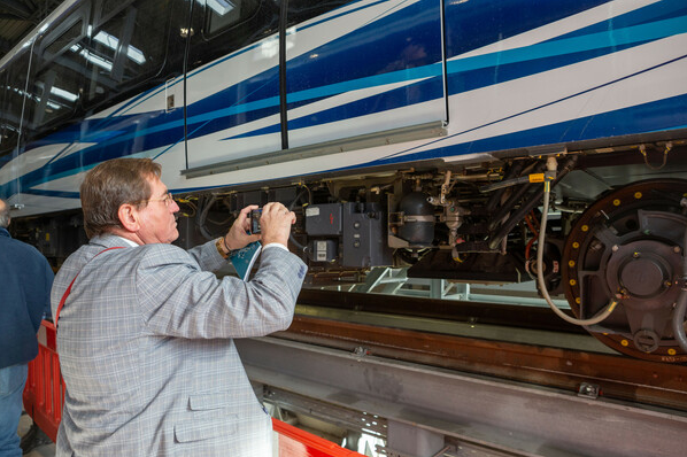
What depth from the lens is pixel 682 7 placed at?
4.88 ft

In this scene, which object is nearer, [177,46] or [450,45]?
[450,45]

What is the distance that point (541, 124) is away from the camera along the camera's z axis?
5.82 ft

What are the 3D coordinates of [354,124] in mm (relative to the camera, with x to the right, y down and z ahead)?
(55, -526, 2387)

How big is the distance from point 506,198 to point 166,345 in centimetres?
171

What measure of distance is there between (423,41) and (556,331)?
1.93 meters

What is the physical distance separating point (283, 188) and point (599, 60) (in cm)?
186

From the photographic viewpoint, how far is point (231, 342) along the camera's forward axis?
5.04ft

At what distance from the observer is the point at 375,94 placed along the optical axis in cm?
231

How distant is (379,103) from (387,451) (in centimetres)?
176

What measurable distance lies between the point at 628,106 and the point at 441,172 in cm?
95

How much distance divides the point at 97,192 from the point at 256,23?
1.85 m

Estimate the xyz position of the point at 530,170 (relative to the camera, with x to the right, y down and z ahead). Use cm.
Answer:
(82, -26, 208)

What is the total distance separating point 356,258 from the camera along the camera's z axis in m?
2.64

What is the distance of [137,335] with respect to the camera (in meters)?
1.32

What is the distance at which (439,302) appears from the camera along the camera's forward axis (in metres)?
3.71

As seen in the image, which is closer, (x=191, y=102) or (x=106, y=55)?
(x=191, y=102)

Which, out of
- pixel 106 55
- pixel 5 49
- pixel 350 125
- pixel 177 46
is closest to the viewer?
pixel 350 125

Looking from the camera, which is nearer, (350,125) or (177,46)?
(350,125)

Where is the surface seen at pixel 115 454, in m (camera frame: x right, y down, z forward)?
(-0.65, 0.65, 1.35)

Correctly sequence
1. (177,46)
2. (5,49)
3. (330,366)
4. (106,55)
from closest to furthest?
(330,366) < (177,46) < (106,55) < (5,49)

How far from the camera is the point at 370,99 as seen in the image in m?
2.33

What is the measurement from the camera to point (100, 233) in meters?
1.54
